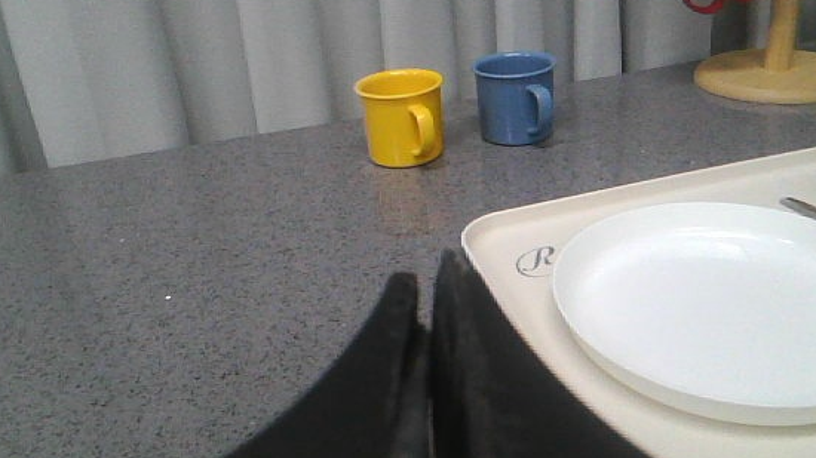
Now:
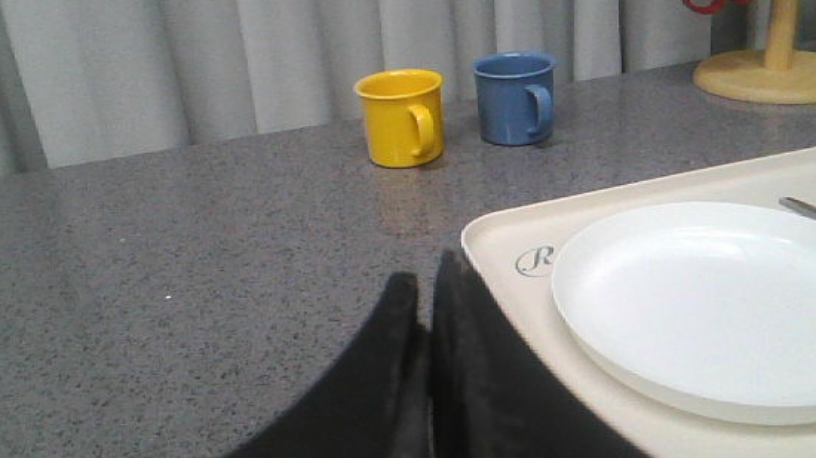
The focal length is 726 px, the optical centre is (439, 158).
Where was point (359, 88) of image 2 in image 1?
[359, 87]
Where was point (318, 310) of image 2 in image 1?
[318, 310]
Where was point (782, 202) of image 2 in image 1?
[783, 202]
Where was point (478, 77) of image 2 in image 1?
[478, 77]
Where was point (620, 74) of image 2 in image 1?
[621, 74]
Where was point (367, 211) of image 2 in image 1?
[367, 211]
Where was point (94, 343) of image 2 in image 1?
[93, 343]
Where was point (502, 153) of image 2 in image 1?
[502, 153]
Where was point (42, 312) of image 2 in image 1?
[41, 312]
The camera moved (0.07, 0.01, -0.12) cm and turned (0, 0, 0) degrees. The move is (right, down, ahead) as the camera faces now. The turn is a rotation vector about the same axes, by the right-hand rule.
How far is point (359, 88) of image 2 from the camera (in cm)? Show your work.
Match in image 1: (359, 87)
Lens distortion: small
Without the rotation = (359, 87) rotated by (0, 0, 0) degrees = (359, 87)
Shift in y = 87 - 88 = -1 px, too small to triangulate
Estimated depth: about 63.5 cm
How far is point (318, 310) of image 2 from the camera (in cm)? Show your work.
Match in image 1: (318, 310)
Lens distortion: small
Without the rotation = (318, 310) rotated by (0, 0, 0) degrees = (318, 310)
Shift in x = 318 - 318 = 0 px, too small to triangulate
Estimated depth: about 44.1 cm
